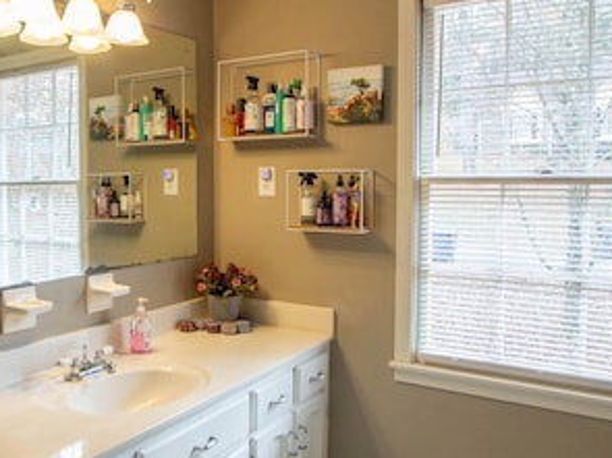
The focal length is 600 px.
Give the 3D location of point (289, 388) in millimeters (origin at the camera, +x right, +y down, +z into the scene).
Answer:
(-76, 575, 2206)

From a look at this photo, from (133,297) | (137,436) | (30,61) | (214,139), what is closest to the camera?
(137,436)

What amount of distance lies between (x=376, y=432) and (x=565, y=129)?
130cm

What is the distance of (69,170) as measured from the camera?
1919mm

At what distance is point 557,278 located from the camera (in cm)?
223

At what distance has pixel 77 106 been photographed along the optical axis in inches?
76.2

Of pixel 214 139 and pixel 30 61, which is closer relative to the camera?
pixel 30 61

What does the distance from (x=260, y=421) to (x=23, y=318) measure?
2.75 ft

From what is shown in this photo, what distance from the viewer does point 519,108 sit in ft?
7.31

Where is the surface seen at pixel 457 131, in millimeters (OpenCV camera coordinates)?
(520, -356, 2317)

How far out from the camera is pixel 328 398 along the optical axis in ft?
8.35

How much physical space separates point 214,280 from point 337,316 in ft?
1.71

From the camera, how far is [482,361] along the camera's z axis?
2345 mm

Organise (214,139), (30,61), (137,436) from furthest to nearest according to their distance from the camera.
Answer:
1. (214,139)
2. (30,61)
3. (137,436)

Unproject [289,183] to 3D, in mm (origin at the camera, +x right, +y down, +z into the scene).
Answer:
(-85, -192, 2526)

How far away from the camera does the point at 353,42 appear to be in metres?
2.39

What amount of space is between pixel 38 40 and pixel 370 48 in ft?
4.10

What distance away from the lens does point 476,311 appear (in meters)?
2.35

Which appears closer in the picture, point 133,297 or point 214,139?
point 133,297

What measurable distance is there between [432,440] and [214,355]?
897 millimetres

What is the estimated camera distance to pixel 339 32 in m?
2.41

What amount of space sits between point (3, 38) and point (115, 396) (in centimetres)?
117

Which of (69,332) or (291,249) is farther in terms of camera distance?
(291,249)
